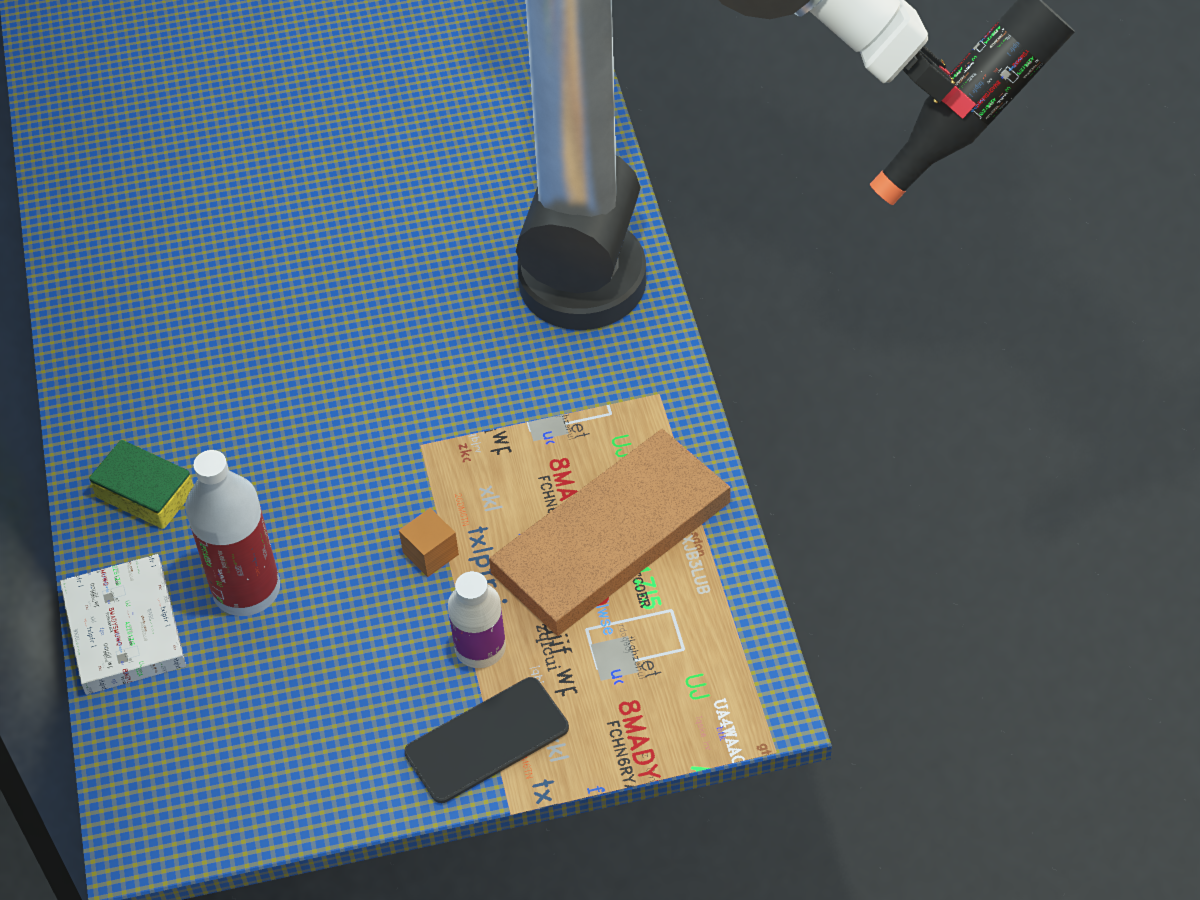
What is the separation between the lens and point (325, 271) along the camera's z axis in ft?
8.388

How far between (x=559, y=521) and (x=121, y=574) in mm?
439

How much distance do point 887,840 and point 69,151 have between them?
1313 millimetres

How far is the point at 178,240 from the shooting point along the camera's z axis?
2.591 m

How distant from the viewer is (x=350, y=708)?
2.228 m

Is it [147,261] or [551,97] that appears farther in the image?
[147,261]

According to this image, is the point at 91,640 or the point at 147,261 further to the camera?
the point at 147,261

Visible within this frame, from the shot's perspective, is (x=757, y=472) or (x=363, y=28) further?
(x=757, y=472)

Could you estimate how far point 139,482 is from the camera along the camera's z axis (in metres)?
2.352

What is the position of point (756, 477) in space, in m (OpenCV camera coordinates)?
(0.221, 0.039, 3.267)

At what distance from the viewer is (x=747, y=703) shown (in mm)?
2216

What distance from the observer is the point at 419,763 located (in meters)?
2.180

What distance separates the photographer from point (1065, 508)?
3.217 m

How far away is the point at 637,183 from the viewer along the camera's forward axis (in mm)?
2463

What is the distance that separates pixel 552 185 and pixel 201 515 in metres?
0.501

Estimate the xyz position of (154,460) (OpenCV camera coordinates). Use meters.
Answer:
(-0.456, 0.011, 2.368)

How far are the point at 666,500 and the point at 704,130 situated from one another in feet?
4.784
